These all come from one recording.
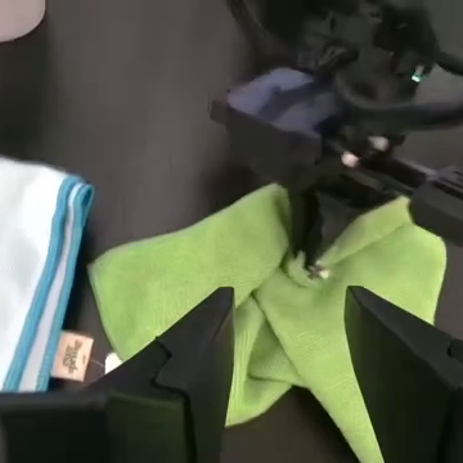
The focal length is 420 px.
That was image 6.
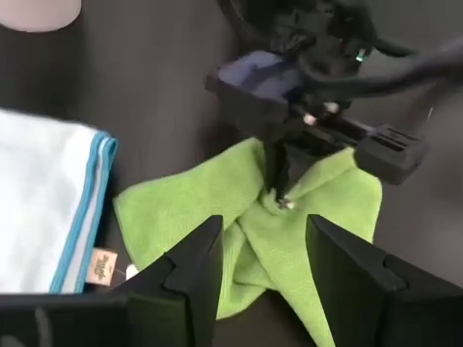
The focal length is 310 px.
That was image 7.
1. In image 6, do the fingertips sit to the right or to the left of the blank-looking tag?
right
